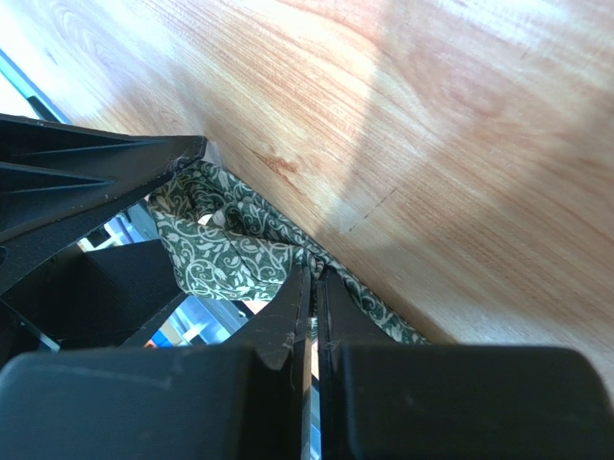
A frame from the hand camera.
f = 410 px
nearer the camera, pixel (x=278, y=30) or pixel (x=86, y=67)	pixel (x=278, y=30)
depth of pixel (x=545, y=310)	0.083 meters
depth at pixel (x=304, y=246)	0.150 meters
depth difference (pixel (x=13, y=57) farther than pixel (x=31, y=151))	0.308 meters
